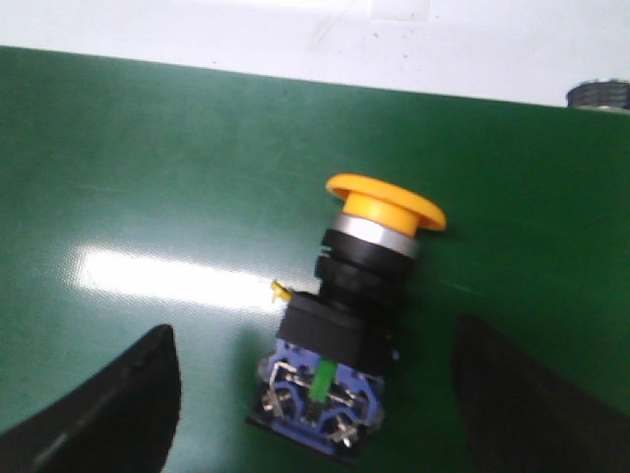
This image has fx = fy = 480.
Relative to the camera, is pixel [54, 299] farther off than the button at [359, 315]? yes
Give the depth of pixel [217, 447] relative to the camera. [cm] approximately 16 centimetres
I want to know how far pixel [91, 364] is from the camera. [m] approximately 0.17 metres
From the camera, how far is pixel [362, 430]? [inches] approximately 5 inches
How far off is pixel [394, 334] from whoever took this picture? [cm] approximately 17 centimetres
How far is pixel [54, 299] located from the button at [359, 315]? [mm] approximately 113 millimetres
